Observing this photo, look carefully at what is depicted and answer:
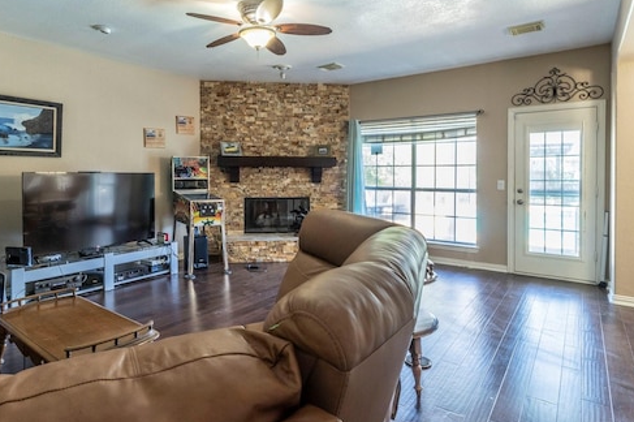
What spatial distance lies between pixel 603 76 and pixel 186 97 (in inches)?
194

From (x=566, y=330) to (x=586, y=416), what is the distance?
1206 millimetres

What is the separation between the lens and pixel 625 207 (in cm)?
365

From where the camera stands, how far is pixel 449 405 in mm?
2207

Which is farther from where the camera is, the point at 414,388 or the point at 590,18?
the point at 590,18

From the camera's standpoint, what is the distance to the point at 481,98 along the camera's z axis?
4922 mm

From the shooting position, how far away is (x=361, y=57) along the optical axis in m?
4.52

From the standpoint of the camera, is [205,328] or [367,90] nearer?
[205,328]

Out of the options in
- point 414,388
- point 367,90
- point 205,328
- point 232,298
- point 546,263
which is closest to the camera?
point 414,388

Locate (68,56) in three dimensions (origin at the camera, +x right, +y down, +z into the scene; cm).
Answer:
(-269, -167, 394)

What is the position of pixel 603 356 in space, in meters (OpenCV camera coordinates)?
(1.87, 0.94, 2.80)

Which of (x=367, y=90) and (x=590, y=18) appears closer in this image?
(x=590, y=18)

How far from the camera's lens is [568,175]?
179 inches

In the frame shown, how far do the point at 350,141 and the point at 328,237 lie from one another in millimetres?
3978

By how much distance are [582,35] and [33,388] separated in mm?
4962

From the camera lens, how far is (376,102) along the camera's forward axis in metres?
5.64

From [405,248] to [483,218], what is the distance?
4181 millimetres

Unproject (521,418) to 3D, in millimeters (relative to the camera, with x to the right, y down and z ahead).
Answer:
(1011, 1030, 2122)

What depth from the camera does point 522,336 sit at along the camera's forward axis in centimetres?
309

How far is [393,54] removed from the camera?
4391 mm

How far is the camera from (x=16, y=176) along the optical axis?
3.69 metres

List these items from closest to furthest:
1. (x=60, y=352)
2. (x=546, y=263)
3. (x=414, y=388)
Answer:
(x=60, y=352) → (x=414, y=388) → (x=546, y=263)

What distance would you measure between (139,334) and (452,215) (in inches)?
175
